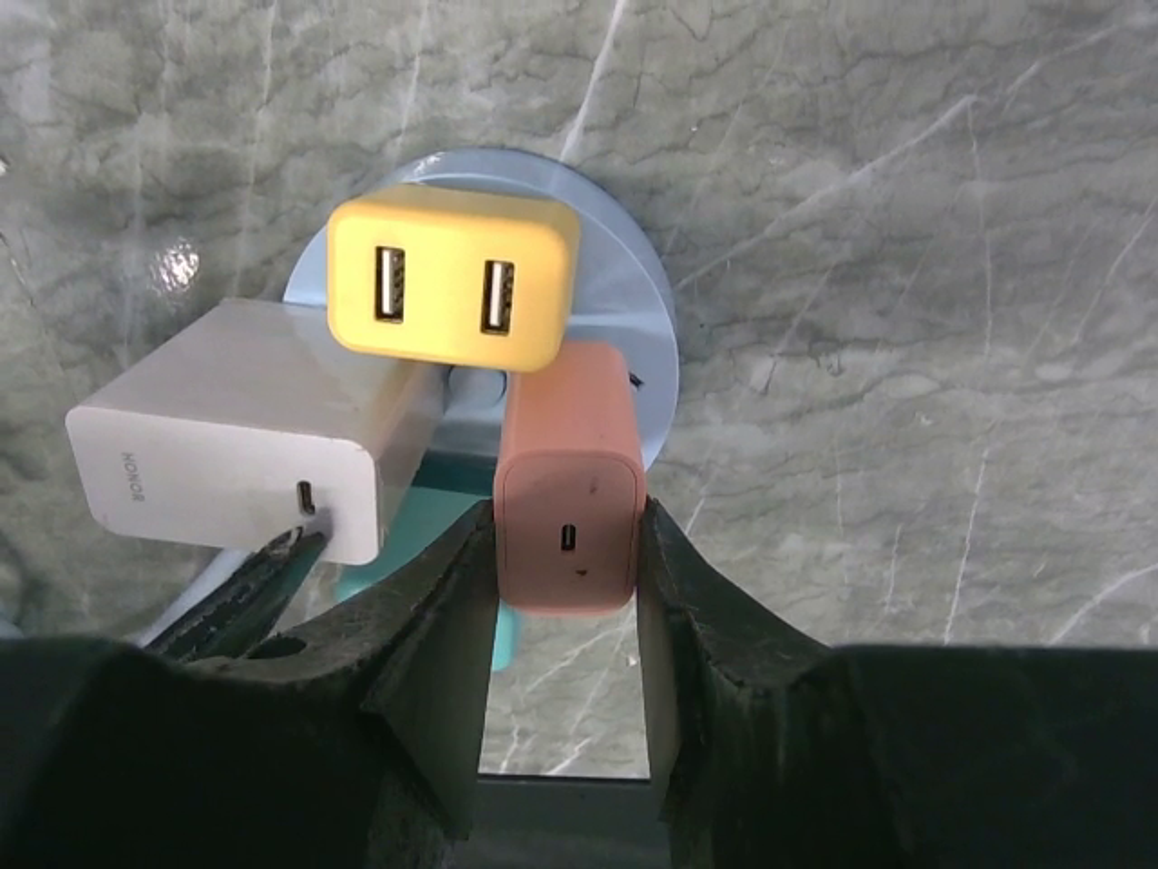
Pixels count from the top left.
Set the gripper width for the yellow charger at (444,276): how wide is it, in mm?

40 mm.

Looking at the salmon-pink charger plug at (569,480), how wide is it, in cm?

2.6 cm.

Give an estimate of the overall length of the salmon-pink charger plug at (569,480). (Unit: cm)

5.7 cm.

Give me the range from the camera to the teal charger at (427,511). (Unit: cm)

17.1 cm.

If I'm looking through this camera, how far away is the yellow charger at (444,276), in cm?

11.6 cm.

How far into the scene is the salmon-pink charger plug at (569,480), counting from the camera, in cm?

12.6 cm.

